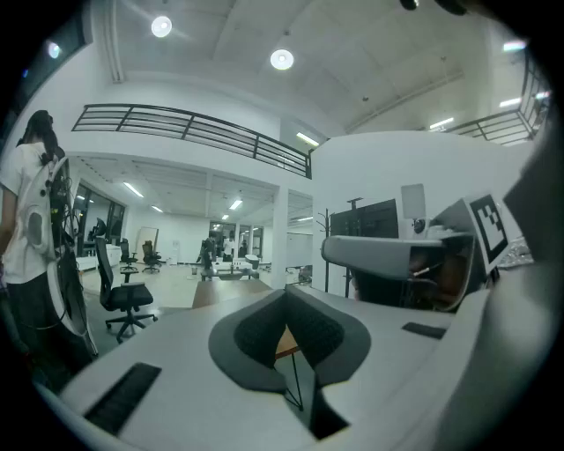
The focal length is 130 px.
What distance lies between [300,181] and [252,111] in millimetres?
2377

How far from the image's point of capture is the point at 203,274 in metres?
1.93

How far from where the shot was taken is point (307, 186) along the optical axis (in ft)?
10.48

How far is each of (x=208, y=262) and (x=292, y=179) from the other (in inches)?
147.80

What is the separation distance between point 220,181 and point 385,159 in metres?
3.44

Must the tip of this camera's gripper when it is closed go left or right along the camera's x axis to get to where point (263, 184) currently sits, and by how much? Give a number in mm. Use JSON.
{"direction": "left", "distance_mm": 421}

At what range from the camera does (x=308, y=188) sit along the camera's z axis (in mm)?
3223

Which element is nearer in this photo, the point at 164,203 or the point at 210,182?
the point at 210,182

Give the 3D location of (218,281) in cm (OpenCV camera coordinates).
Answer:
(-61.9, 55.5, 112.1)

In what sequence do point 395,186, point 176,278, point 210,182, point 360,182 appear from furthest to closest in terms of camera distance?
point 176,278 > point 210,182 > point 360,182 > point 395,186

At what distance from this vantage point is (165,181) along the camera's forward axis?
8.684 feet

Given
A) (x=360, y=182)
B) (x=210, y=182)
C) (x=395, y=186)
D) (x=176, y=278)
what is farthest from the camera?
(x=176, y=278)

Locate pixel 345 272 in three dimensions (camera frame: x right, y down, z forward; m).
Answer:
(1.128, 0.918, 2.234)

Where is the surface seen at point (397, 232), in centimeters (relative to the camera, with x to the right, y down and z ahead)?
(140.2, 12.6, 135.1)

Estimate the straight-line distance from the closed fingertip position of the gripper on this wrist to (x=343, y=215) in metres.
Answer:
2.28

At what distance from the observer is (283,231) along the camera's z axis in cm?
273.7

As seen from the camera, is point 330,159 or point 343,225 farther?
point 330,159

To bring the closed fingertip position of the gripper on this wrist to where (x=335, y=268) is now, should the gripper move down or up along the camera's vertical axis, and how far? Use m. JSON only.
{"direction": "down", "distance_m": 0.840}

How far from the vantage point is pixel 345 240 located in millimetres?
106

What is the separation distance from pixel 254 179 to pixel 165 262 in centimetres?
566.2

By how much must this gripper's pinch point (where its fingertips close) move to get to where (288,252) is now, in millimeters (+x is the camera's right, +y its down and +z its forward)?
(114, 681, 3135)

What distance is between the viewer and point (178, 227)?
4992mm

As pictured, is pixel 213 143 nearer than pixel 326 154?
Yes

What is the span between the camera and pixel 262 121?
3.03 meters

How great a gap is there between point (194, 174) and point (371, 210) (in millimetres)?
3506

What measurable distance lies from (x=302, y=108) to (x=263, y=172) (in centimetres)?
303.9

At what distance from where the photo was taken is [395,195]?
5.364 ft
